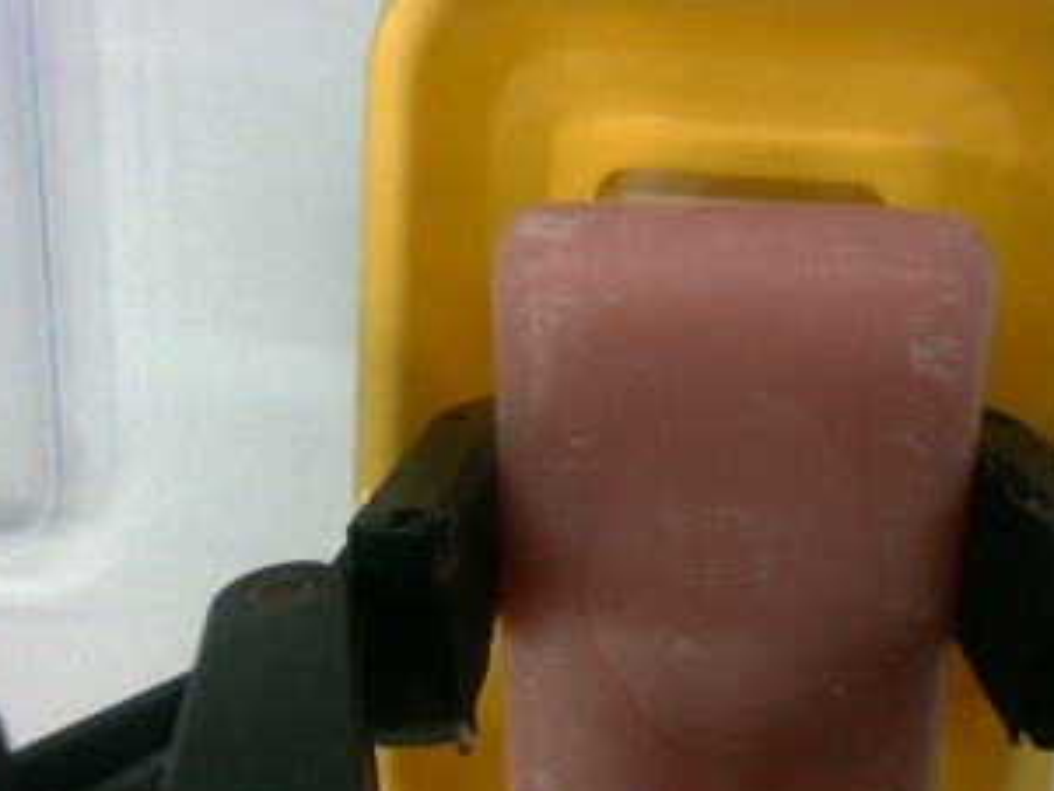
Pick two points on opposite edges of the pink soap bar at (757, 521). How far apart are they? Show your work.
Actual size ≈ 4.5 cm
Opposite edges: (502, 521), (961, 521)
Apparent size = 961 − 502 = 459 px
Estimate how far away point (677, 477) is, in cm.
7.0
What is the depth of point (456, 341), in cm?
10.1
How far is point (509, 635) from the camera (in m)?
0.08
